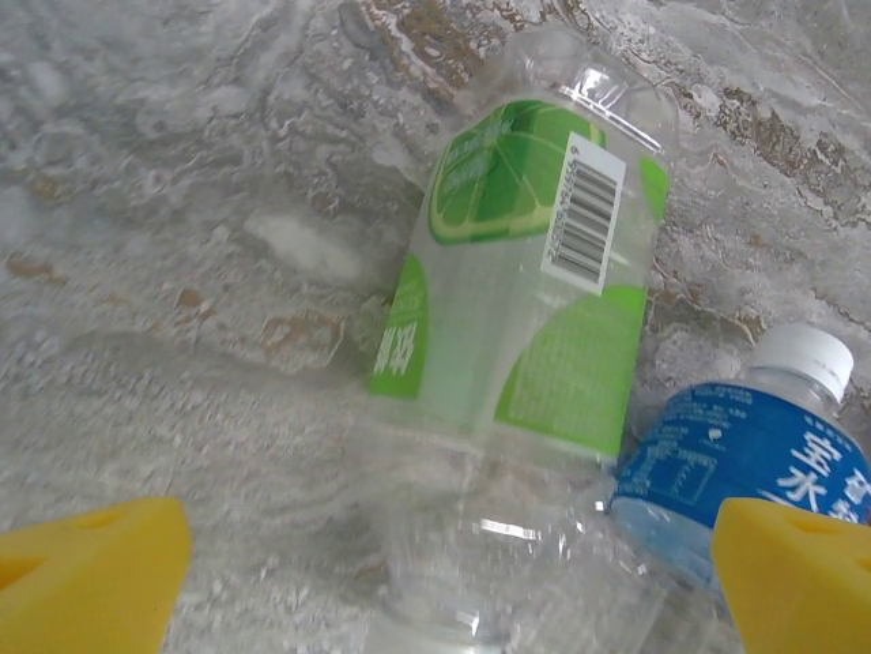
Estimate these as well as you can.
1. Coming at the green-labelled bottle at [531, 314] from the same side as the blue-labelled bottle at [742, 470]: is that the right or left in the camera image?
Right
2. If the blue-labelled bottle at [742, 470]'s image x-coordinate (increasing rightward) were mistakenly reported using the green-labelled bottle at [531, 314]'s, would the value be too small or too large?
Too small
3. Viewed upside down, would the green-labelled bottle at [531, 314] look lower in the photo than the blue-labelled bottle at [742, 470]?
Yes
